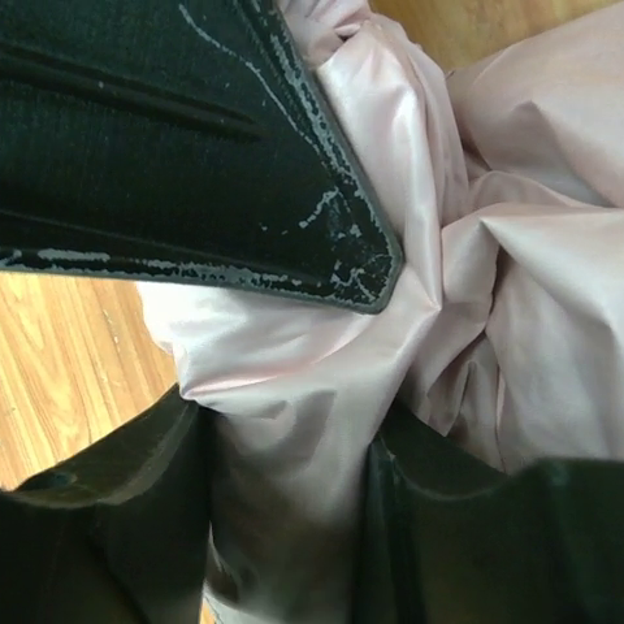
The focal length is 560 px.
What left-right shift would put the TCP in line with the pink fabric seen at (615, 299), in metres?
0.062 to the right
